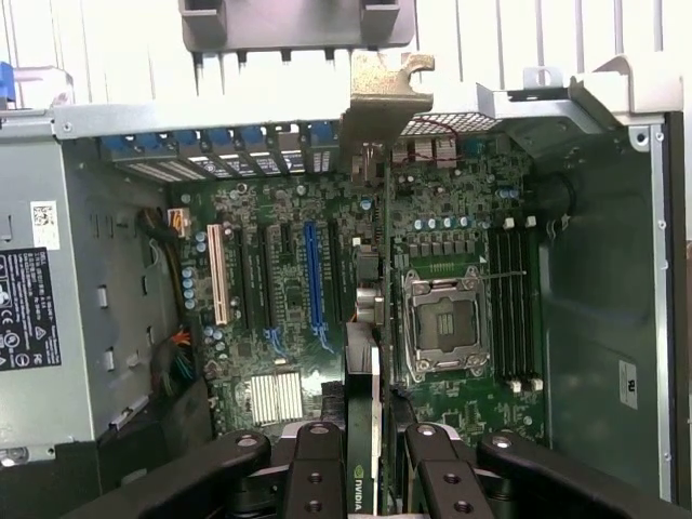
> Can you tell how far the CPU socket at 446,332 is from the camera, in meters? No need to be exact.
0.39
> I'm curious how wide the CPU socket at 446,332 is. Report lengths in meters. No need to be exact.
0.07
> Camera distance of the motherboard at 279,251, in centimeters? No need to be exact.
38
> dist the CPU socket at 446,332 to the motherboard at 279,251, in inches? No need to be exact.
7
